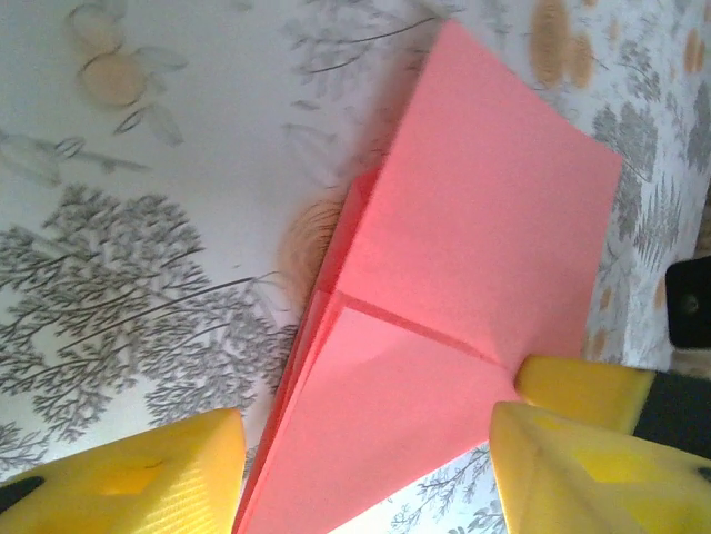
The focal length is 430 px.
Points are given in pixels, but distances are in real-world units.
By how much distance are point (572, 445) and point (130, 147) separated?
4.29 inches

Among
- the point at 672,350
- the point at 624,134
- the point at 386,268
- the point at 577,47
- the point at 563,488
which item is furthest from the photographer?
the point at 672,350

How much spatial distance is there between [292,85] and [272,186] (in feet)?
0.098

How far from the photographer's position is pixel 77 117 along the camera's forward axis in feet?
0.301

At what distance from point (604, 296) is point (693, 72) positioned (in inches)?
10.12

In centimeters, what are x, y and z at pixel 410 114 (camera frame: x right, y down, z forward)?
(1.8, -5.3, 15.0)

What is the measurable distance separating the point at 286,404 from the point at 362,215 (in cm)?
6.6

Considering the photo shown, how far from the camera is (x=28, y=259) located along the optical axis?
0.296ft

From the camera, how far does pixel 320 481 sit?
0.142 meters

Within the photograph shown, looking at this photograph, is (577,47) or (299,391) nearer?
(299,391)

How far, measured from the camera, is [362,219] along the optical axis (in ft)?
0.473

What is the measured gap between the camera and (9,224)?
0.286 ft

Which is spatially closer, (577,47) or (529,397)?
(529,397)

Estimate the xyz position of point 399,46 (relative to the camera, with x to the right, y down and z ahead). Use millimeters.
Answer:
(14, -78, 151)

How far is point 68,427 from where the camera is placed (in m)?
0.100

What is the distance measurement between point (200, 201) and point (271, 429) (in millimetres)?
74

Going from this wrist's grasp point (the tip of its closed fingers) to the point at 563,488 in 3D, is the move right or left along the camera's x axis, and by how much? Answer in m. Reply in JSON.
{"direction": "right", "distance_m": 0.027}

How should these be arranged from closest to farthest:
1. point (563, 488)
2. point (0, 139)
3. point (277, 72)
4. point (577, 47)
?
1. point (563, 488)
2. point (0, 139)
3. point (277, 72)
4. point (577, 47)

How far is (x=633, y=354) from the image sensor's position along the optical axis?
0.436 meters

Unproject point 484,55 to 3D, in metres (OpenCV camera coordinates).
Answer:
(0.048, -0.082, 0.166)

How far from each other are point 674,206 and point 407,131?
1.442 feet

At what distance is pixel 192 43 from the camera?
105 millimetres

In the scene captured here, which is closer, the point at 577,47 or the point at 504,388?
the point at 504,388

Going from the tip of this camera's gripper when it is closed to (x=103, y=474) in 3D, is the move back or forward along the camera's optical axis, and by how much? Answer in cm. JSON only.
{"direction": "back", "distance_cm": 2.5}

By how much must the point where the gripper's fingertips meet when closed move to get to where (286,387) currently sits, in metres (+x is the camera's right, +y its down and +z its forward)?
(-0.025, 0.004, 0.046)

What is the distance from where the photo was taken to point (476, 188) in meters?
0.164

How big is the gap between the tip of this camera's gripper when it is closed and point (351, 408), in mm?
53
